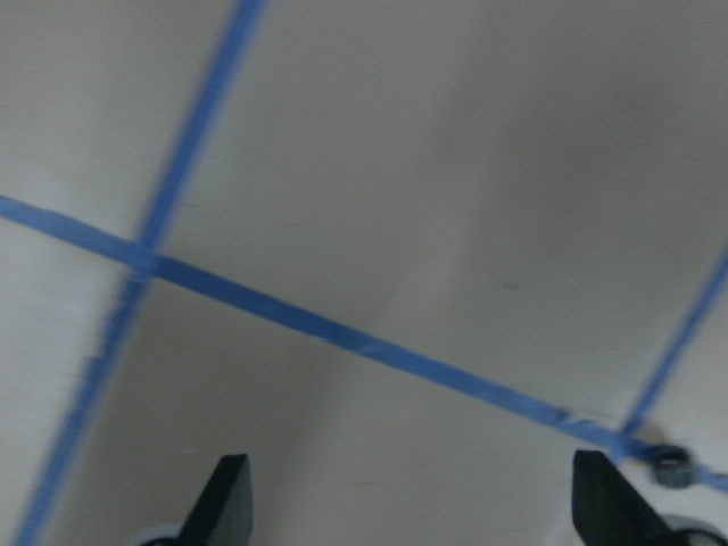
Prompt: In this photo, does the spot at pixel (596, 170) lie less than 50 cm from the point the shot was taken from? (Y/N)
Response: Y

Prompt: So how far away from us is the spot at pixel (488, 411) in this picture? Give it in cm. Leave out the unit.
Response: 25.0

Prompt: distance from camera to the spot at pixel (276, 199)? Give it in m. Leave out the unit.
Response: 0.222

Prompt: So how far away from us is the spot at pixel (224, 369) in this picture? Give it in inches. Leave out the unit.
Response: 9.2

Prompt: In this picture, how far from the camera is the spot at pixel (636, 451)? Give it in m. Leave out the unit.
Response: 0.262

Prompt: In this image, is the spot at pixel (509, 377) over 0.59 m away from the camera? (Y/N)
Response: N

